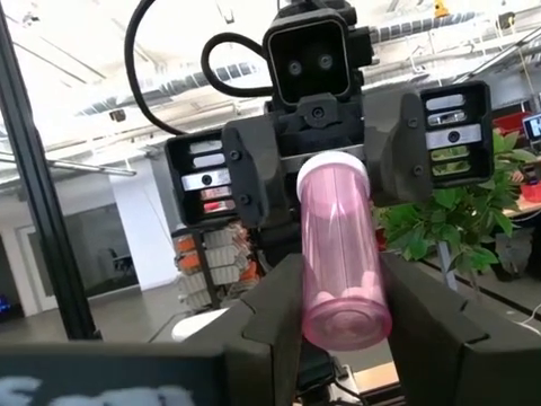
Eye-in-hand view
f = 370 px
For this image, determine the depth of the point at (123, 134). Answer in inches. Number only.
181.9

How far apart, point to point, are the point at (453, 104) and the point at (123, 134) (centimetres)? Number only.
487.7

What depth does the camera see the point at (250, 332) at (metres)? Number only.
0.062

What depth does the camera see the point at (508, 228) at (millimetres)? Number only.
426

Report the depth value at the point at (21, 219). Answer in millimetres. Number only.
5077

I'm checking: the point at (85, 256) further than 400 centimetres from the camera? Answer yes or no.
yes

